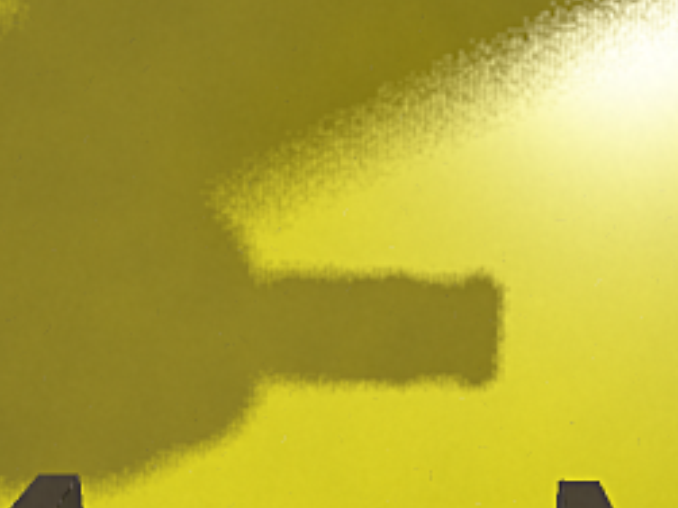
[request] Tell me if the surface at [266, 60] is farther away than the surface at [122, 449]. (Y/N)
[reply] N.
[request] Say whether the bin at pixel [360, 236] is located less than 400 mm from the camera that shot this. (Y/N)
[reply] Y.
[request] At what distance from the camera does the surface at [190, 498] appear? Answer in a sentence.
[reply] The camera is 204 mm from the surface at [190, 498].
